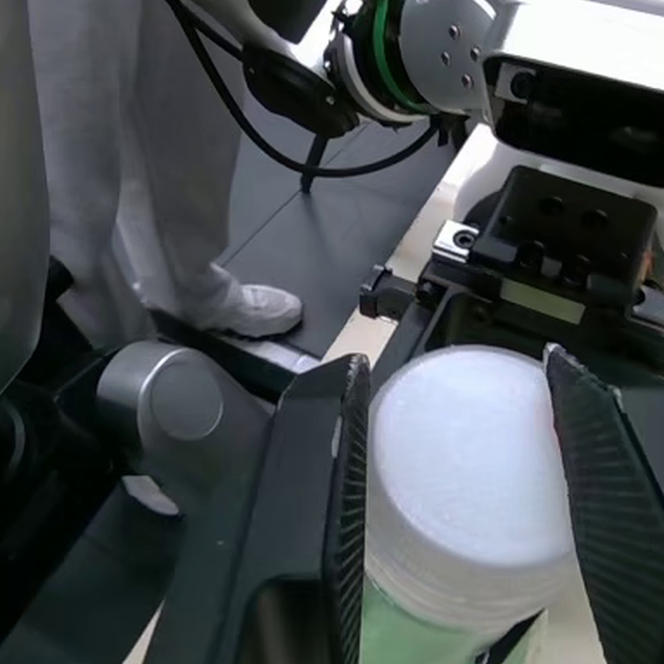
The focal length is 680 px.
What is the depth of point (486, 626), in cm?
11.0
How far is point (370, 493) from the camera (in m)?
0.10
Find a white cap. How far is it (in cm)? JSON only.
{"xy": [467, 524], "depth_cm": 9.2}
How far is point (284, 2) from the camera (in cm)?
31.1
